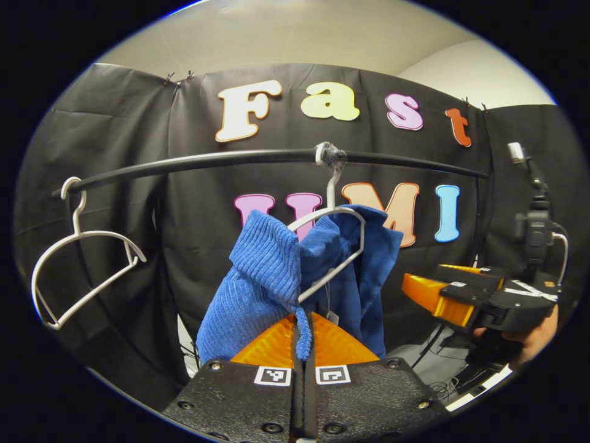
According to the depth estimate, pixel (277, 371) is 5.9 cm from the camera.
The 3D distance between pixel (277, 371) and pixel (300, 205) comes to 61.3 cm.
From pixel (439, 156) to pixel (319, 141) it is 52.6 cm.
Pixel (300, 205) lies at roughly 65.7 cm from the camera.
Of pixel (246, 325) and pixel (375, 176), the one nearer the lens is pixel (246, 325).
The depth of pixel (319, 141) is 64.2 cm.
